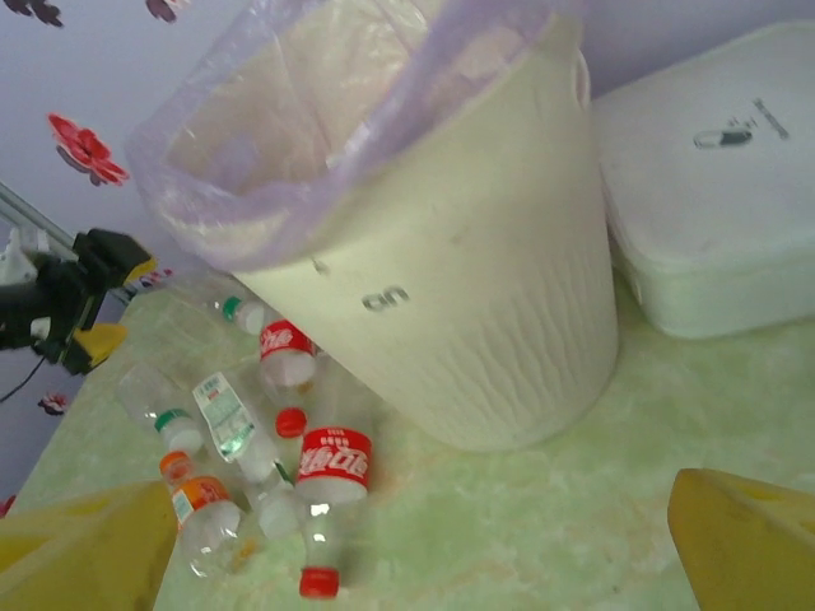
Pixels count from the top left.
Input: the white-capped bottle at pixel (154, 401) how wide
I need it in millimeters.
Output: 57 mm
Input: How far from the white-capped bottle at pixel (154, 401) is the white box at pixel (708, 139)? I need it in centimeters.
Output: 63.7 cm
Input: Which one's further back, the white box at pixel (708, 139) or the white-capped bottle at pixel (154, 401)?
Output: The white-capped bottle
